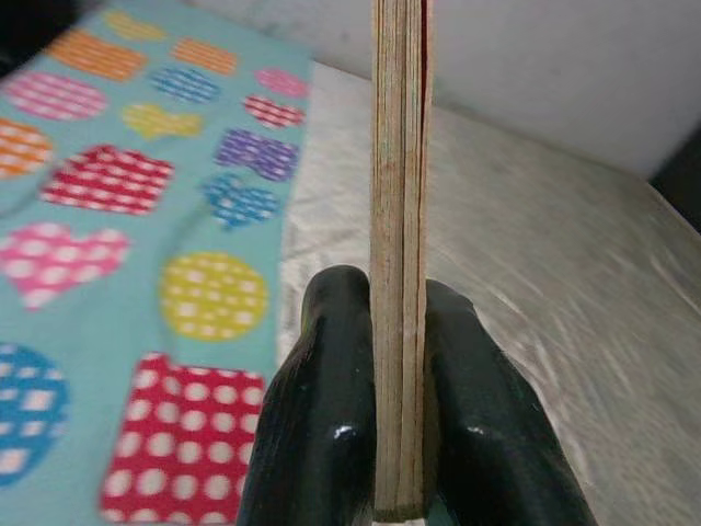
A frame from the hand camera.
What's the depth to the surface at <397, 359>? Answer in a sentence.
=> Measured from the camera, the surface at <397, 359> is 0.071 metres away.
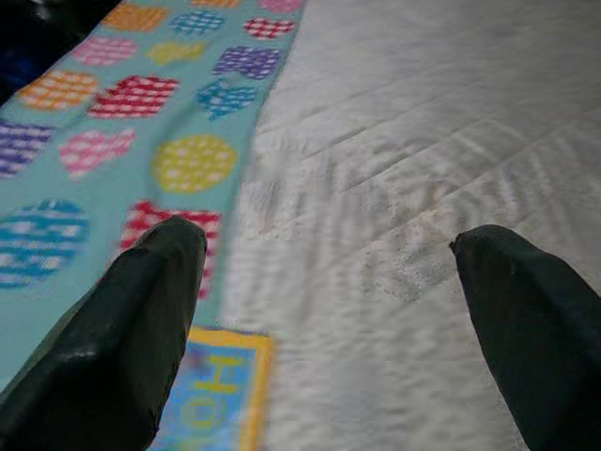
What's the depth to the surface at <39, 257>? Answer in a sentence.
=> Measured from the camera, the surface at <39, 257> is 0.475 metres away.
